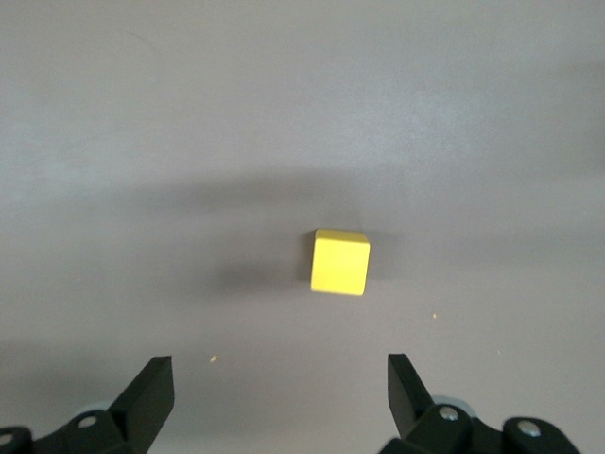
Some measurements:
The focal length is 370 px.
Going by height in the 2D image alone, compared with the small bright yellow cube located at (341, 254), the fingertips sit lower.
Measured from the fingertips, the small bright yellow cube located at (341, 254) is 175 mm away.
